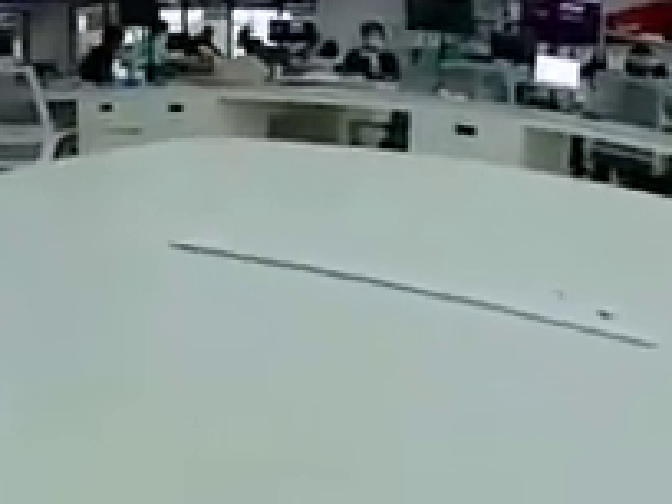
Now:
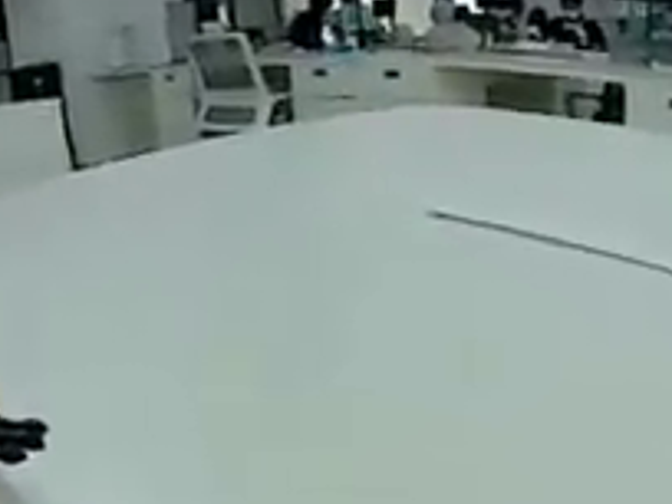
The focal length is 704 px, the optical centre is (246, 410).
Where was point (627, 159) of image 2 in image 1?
[404, 184]
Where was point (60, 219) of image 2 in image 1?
out of view
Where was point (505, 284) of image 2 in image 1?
[266, 312]
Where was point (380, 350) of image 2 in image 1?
[131, 385]
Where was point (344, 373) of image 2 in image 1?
[92, 411]
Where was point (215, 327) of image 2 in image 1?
out of view
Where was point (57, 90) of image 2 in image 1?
out of view
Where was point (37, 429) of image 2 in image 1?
moved
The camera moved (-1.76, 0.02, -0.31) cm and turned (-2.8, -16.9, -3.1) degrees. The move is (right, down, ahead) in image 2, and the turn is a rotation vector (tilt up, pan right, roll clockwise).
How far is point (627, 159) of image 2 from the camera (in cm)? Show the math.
Same point in image 1: (404, 184)
Lens distortion: too large to triangulate
Estimated depth ≈ 67.2 cm
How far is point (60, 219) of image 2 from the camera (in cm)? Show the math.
Same point in image 1: out of view, so can't triangulate
Estimated depth ≈ 57.0 cm
